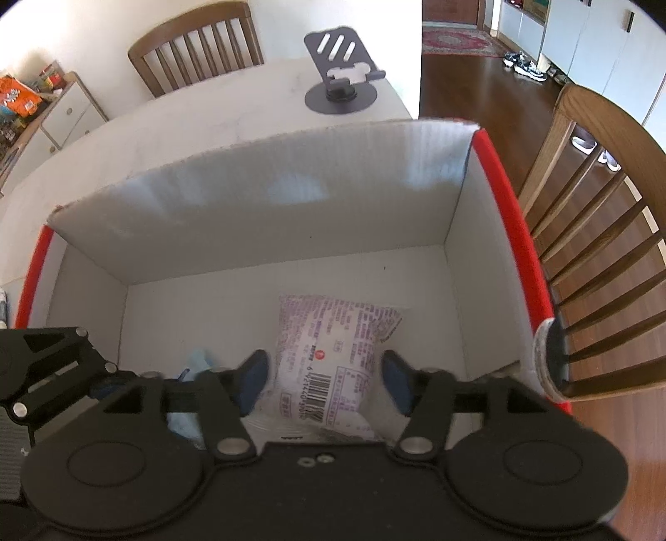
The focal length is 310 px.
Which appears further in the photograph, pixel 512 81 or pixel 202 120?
pixel 512 81

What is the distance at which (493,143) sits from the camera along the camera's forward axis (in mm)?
1220

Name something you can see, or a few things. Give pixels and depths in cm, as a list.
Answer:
- box (267, 200): 16.8 cm
- phone stand (339, 79): 24.2 cm
- pink snack bag (333, 354): 14.8 cm
- worktop (208, 112): 33.8 cm

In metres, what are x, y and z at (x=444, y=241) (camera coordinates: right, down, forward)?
(0.084, -0.031, 0.209)

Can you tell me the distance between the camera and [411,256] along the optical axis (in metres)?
0.21

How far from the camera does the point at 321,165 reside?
0.15 metres

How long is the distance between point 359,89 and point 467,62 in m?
1.99

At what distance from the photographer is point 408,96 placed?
107.5 cm

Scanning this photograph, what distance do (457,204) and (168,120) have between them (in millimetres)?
395

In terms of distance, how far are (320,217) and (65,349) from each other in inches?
6.44

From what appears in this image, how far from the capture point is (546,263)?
1.748ft

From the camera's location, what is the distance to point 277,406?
14.2 cm

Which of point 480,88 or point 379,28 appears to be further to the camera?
point 480,88

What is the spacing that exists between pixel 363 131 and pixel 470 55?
2.34m

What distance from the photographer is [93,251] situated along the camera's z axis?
0.19 metres

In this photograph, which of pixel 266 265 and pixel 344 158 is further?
pixel 266 265

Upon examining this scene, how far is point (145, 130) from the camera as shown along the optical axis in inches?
13.98

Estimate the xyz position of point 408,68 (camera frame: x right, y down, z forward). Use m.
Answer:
(0.310, -0.831, 0.946)
